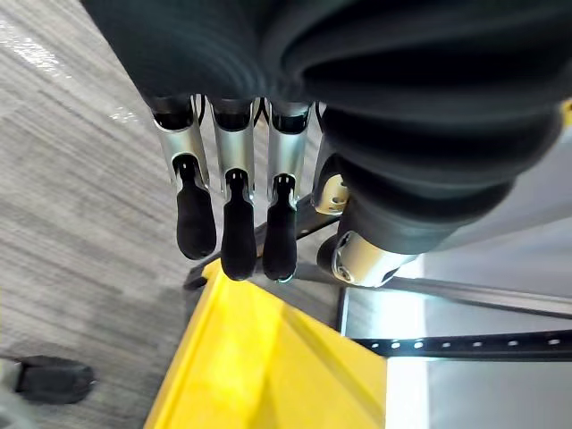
**Could you estimate how much farther the point at x=146, y=255 is from the camera than the point at x=126, y=22? Use a full sentence.**
The point at x=146, y=255 is more remote from the camera than the point at x=126, y=22 by 21.8 in.

**What depth does the camera see the point at x=146, y=40 at? Use a full sentence.**
Measured from the camera, the point at x=146, y=40 is 2.6 in away.

**Give me the range from the camera to the point at x=85, y=298. Use a full sentence.**
The picture puts the point at x=85, y=298 at a depth of 20.7 in.

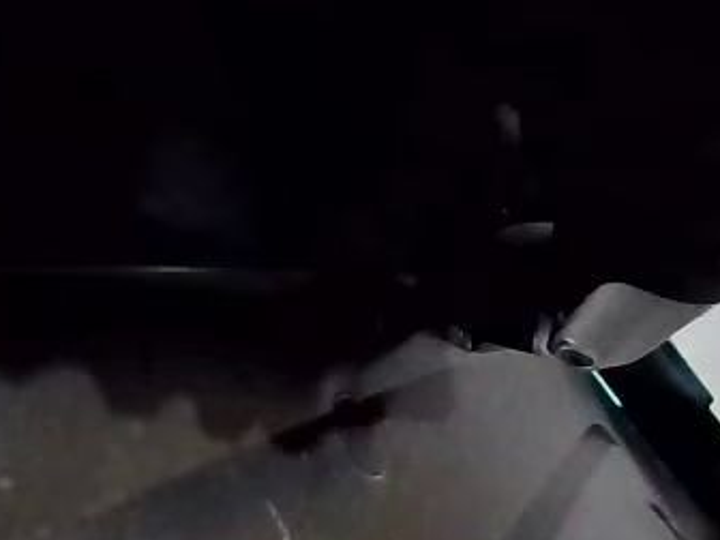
**What depth does the camera see the point at x=1, y=371 at? Use a full sentence.**
Measured from the camera, the point at x=1, y=371 is 2.7 in away.

**Give me the range from the camera to the point at x=341, y=481. Use a full sentence.**
The picture puts the point at x=341, y=481 at a depth of 3.5 in.

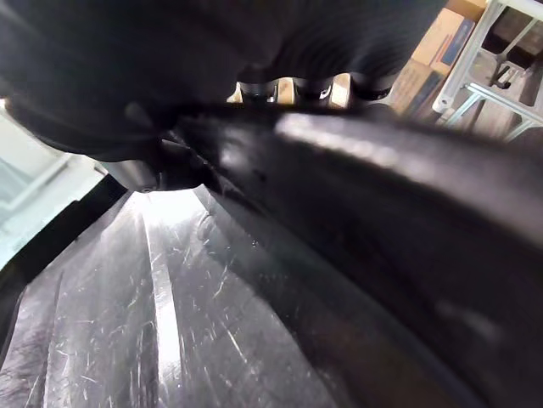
**What depth does the camera see the point at x=216, y=308 at? Use a full sentence.**
Measured from the camera, the point at x=216, y=308 is 3.8 in away.

**Give me the range from the camera to the point at x=277, y=337. Use a full sentence.**
The picture puts the point at x=277, y=337 at a depth of 3.3 in.

